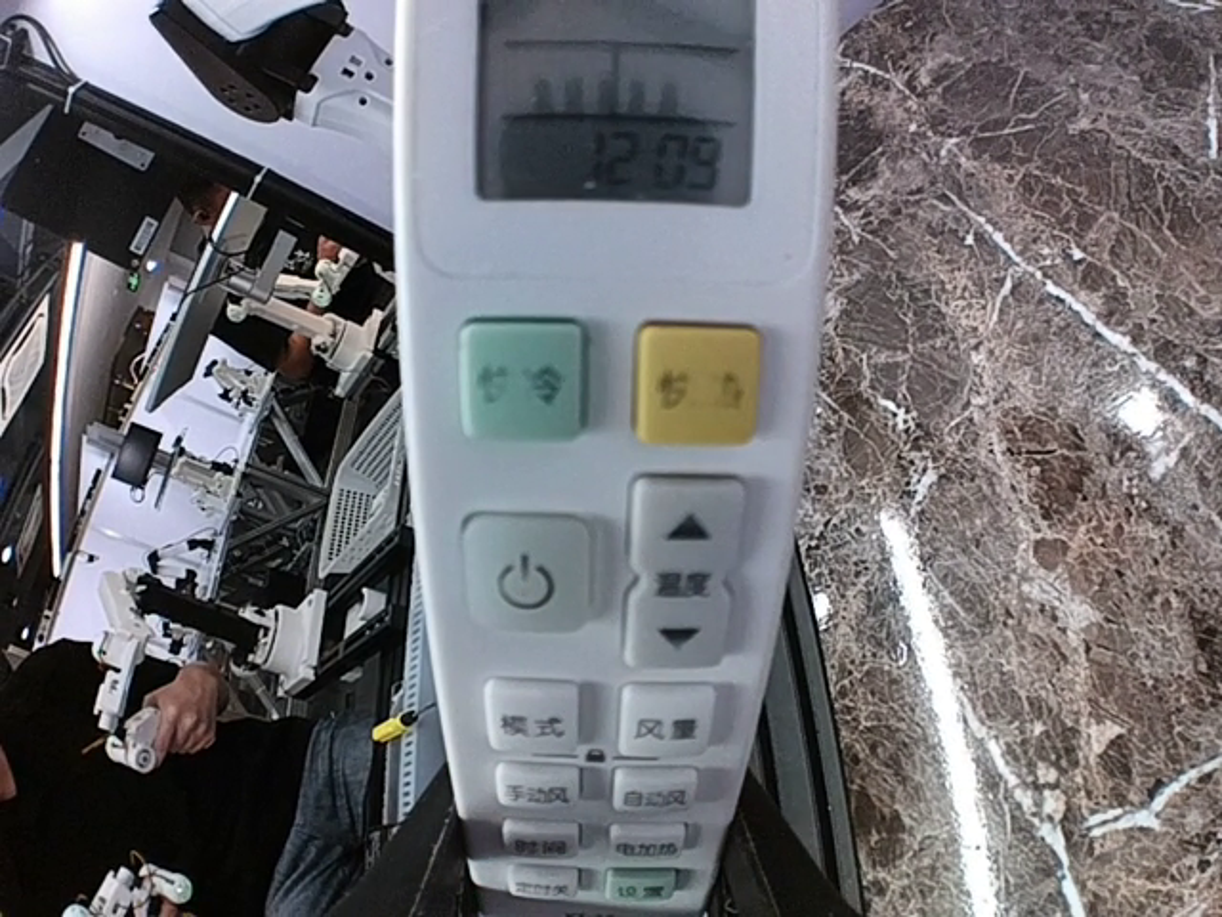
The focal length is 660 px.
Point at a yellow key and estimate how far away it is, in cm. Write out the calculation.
Location: (695, 383)
Edges: (634, 384), (758, 384)
Size in the image = 758 - 634 = 124 px
Actual size ≈ 1.0 cm
Distance = focal length · actual size / size in the image = 660 · 1.0 / 124 = 5.3 cm
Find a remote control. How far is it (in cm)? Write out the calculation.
Location: (611, 478)
Edges: (411, 458), (802, 458)
Size in the image = 802 - 411 = 391 px
Actual size ≈ 3.4 cm
Distance = focal length · actual size / size in the image = 660 · 3.4 / 391 = 5.7 cm
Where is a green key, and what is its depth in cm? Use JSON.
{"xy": [522, 381], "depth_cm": 5.2}
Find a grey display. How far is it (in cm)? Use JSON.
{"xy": [611, 125], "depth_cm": 4.6}
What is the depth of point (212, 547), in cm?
298.5
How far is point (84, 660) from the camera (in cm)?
68.1
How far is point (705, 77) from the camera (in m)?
0.044
